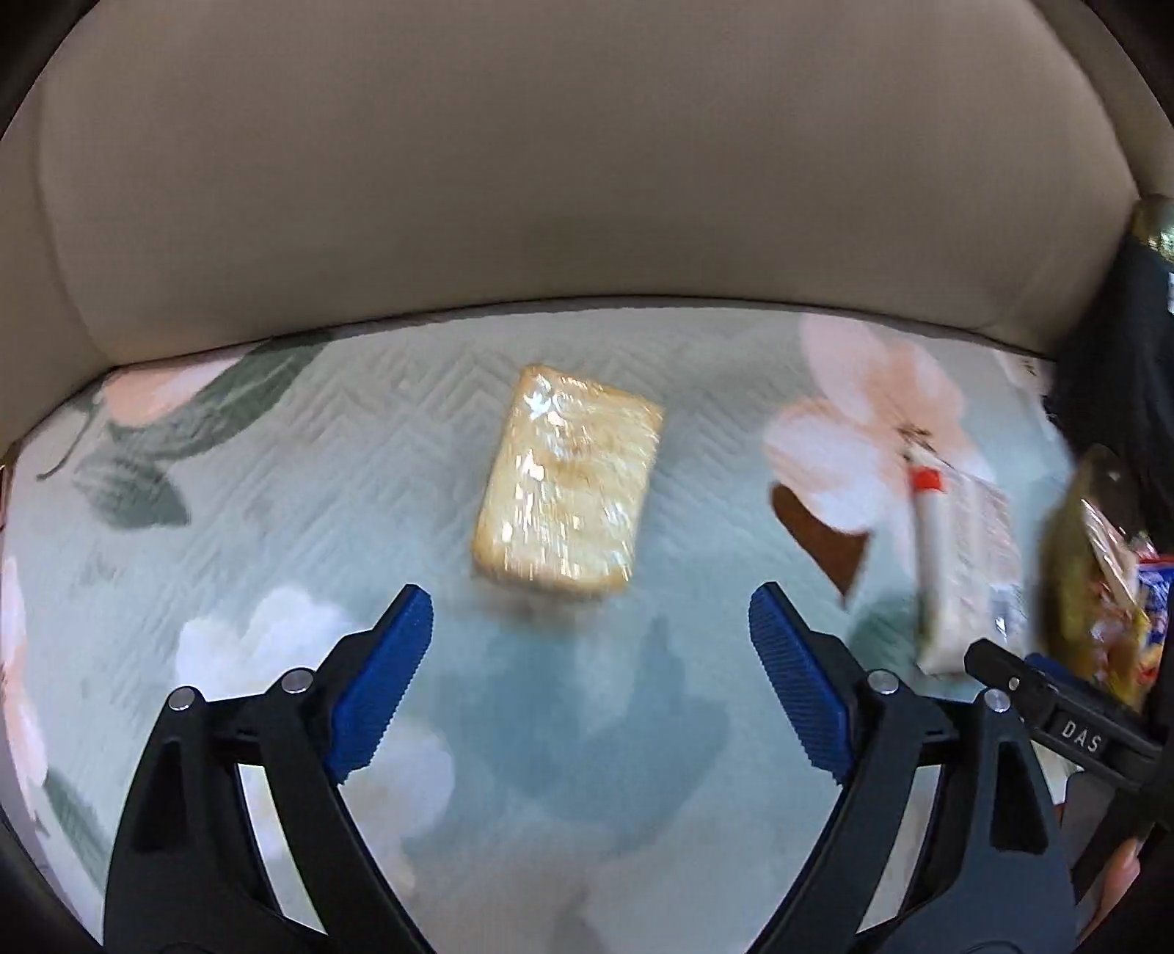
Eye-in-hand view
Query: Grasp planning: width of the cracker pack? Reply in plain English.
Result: I'd put it at 2.1 inches.
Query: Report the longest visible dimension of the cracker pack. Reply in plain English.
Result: 3.0 inches end to end.
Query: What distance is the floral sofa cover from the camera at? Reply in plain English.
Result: Depth: 7.0 inches.
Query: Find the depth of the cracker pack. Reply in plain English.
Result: Depth: 6.0 inches.
